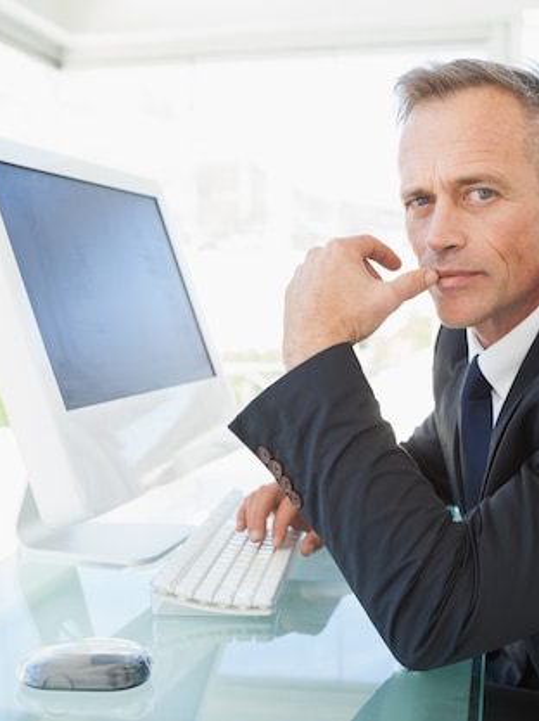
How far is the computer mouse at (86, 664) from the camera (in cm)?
86.9
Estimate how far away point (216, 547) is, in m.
1.136
